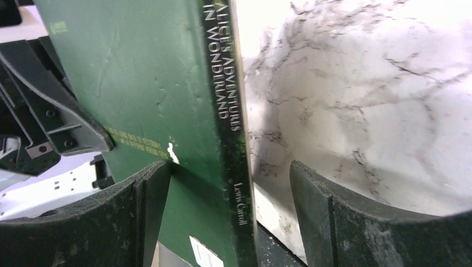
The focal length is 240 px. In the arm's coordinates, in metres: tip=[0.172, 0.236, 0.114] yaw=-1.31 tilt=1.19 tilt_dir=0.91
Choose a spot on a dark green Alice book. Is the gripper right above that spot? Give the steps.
Dark green Alice book: at (148, 53)
Where the gripper would land: (332, 154)
Error right in the picture ≈ 0.008 m (as if seen from straight overhead; perspective puts the point's pixel left of the landing spot)
Error up in the picture ≈ 0.059 m
Picture right, in the arm's axes = (cos(yaw), sin(yaw)) = (cos(-1.31), sin(-1.31)) = (0.258, -0.966)
Picture up, in the arm's axes = (-sin(yaw), cos(yaw)) = (0.966, 0.258)
Move = error right · picture right + error up · picture up = 0.008 · (0.258, -0.966) + 0.059 · (0.966, 0.258) = (0.059, 0.007) m
New position = tip + move = (0.172, 0.236) + (0.059, 0.007) = (0.231, 0.243) m
Length of the move = √(0.059² + 0.007²) = 0.059 m
Lined up (within 0.02 m)? 0.059 ≥ 0.02, so no
